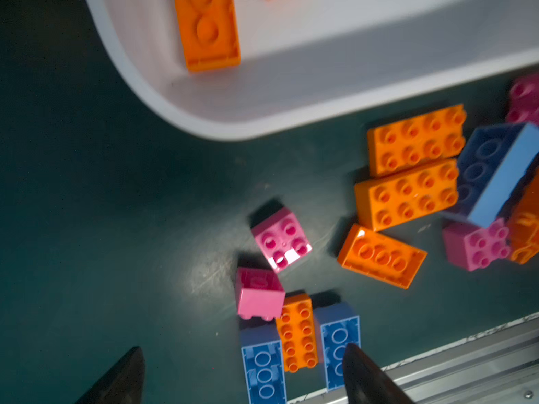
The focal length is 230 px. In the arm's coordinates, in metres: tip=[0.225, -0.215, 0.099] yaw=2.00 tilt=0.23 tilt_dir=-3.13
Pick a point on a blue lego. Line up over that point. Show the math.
Blue lego: pixel (501, 148)
Spot straight below the gripper: (229, 256)
Gap right in the image ≈ 0.186 m
Gap up in the image ≈ 0.079 m
Image right, in the arm's axes = (cos(yaw), sin(yaw)) = (cos(2.00), sin(2.00)) = (-0.416, 0.909)
Image up, in the arm's axes = (-sin(yaw), cos(yaw)) = (-0.909, -0.416)
Move = gap right · image right + gap up · image up = 0.186 · (-0.416, 0.909) + 0.079 · (-0.909, -0.416) = (-0.149, 0.136) m
Goal = tip + move = (0.225, -0.215) + (-0.149, 0.136) = (0.076, -0.079) m
Length of the move = √((-0.149)² + 0.136²) = 0.202 m
Lined up already (within 0.02 m)? 0.202 ≥ 0.02, so no
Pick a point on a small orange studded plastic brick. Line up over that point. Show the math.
Small orange studded plastic brick: pixel (423, 138)
Spot straight below the gripper: (229, 256)
Gap right in the image ≈ 0.139 m
Gap up in the image ≈ 0.085 m
Image right, in the arm's axes = (cos(yaw), sin(yaw)) = (cos(2.00), sin(2.00)) = (-0.416, 0.909)
Image up, in the arm's axes = (-sin(yaw), cos(yaw)) = (-0.909, -0.416)
Move = gap right · image right + gap up · image up = 0.139 · (-0.416, 0.909) + 0.085 · (-0.909, -0.416) = (-0.135, 0.091) m
Goal = tip + move = (0.225, -0.215) + (-0.135, 0.091) = (0.090, -0.124) m
Length of the move = √((-0.135)² + 0.091²) = 0.163 m
Lined up already (within 0.02 m)? 0.163 ≥ 0.02, so no
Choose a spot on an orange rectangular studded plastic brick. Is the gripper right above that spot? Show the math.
Orange rectangular studded plastic brick: pixel (417, 192)
Spot straight below the gripper: (229, 256)
Gap right in the image ≈ 0.133 m
Gap up in the image ≈ 0.050 m
Image right, in the arm's axes = (cos(yaw), sin(yaw)) = (cos(2.00), sin(2.00)) = (-0.416, 0.909)
Image up, in the arm's axes = (-sin(yaw), cos(yaw)) = (-0.909, -0.416)
Move = gap right · image right + gap up · image up = 0.133 · (-0.416, 0.909) + 0.050 · (-0.909, -0.416) = (-0.101, 0.100) m
Goal = tip + move = (0.225, -0.215) + (-0.101, 0.100) = (0.124, -0.115) m
Length of the move = √((-0.101)² + 0.100²) = 0.142 m
Lined up (within 0.02 m)? 0.142 ≥ 0.02, so no
